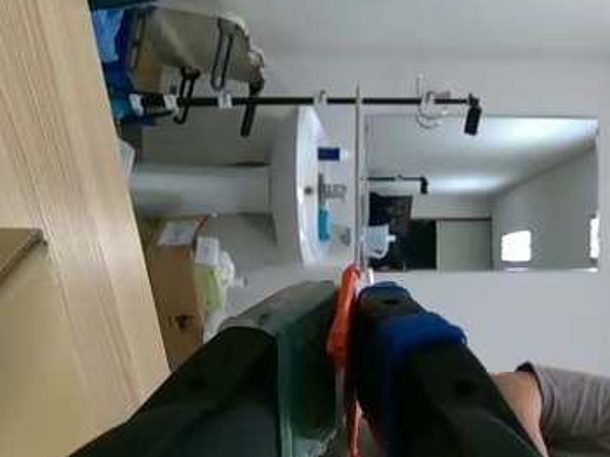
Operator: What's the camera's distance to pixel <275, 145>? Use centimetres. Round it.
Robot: Pixel <275, 145> sits about 231 cm away.
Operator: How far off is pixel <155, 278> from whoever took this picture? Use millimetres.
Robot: About 2220 mm.
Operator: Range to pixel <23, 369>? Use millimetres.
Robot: The depth is 171 mm.
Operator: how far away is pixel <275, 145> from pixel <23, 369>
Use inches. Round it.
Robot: About 85 in.
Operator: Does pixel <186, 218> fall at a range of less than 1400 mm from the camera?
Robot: nope
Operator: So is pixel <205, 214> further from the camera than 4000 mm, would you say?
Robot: nope
